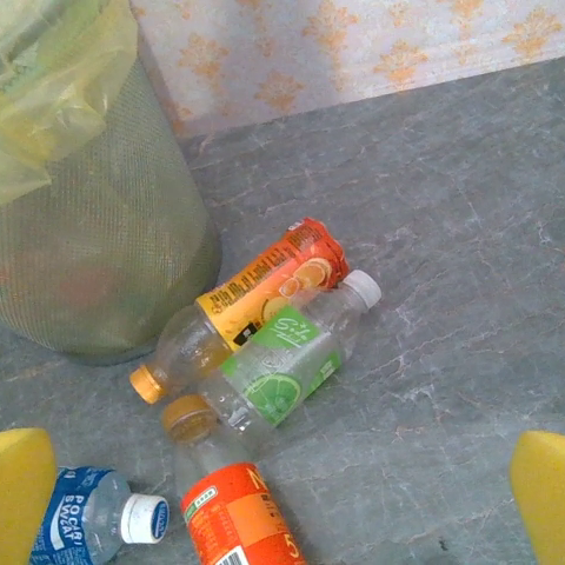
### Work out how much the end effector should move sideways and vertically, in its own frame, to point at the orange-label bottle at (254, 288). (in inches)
0.9 inches to the left, 3.9 inches down

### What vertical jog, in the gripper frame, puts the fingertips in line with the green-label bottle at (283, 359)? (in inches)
5.0 inches down

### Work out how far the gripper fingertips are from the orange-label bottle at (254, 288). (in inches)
approx. 11.1 inches

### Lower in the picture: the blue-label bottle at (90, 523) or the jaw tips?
the blue-label bottle at (90, 523)

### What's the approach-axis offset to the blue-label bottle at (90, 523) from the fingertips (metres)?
approx. 0.136 metres

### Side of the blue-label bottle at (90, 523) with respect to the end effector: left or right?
left

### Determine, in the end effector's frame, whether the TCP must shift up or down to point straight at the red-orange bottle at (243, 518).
down

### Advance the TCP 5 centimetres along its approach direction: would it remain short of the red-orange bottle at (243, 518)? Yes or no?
yes

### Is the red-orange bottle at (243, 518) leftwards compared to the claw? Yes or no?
yes

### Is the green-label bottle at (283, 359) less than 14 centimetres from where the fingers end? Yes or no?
no

